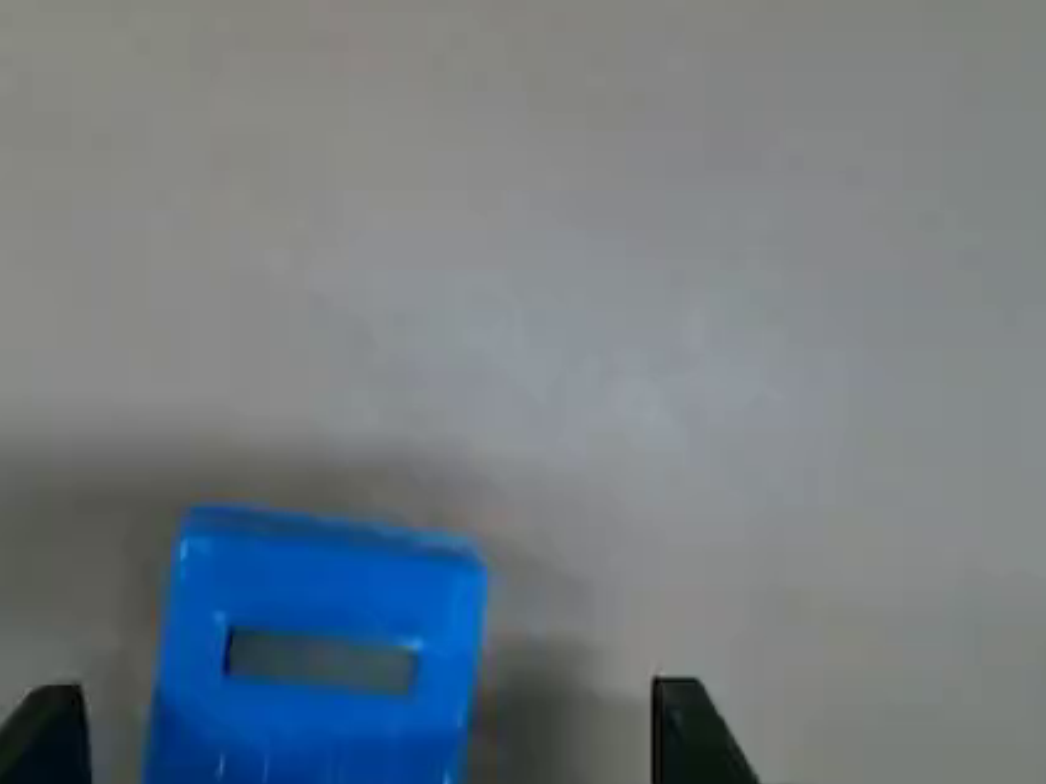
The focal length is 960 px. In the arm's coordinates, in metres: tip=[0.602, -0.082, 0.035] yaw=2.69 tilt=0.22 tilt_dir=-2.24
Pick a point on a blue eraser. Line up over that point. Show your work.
Blue eraser: pixel (297, 728)
Going straight down, the gripper lands at: (378, 688)
Error right in the picture ≈ -0.012 m
Error up in the picture ≈ -0.003 m
Picture right, in the arm's axes = (cos(yaw), sin(yaw)) = (cos(2.69), sin(2.69)) = (-0.900, 0.436)
Picture up, in the arm's axes = (-sin(yaw), cos(yaw)) = (-0.436, -0.900)
Move = error right * picture right + error up * picture up = -0.012 * (-0.900, 0.436) + (-0.003) * (-0.436, -0.900) = (0.012, -0.003) m
New position = tip + move = (0.602, -0.082) + (0.012, -0.003) = (0.614, -0.085) m
Distance to move = sqrt(0.012^2 + (-0.003)^2) = 0.012 m
Lined up before moving (within 0.02 m)? 0.012 < 0.02, so yes
